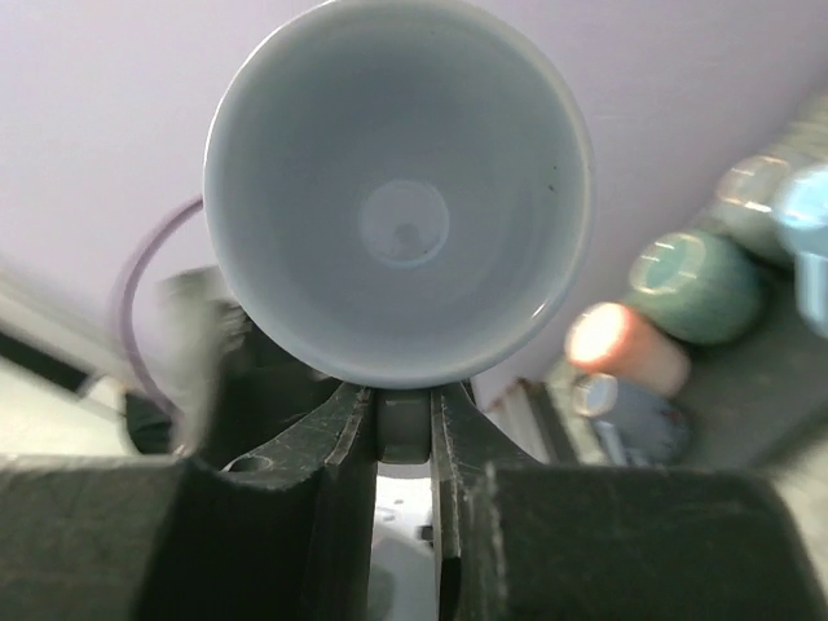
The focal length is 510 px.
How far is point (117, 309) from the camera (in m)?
0.714
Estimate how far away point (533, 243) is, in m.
0.130
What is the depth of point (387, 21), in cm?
11.3
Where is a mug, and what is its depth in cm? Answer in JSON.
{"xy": [399, 188], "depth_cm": 14.3}
